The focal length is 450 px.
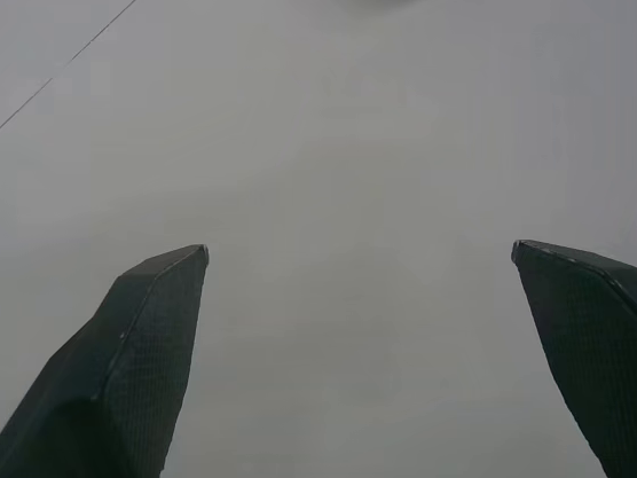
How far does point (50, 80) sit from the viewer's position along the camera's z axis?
0.951 ft

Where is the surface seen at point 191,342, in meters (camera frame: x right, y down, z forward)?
(-0.025, 0.020, 0.089)

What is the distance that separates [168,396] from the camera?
2.93 inches

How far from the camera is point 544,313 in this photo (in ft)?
0.29

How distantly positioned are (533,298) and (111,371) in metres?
0.08

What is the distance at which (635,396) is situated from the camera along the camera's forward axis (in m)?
0.07

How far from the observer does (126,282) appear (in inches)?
2.89

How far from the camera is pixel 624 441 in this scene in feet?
0.22

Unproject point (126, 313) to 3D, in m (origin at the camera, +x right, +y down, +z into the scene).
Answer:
(-0.028, 0.011, 0.065)

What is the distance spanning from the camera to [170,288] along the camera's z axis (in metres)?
0.08

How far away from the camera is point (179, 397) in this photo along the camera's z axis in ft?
0.26

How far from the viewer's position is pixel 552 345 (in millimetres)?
86

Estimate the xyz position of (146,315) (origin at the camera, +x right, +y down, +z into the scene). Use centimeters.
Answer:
(-2.6, 1.1, 6.7)
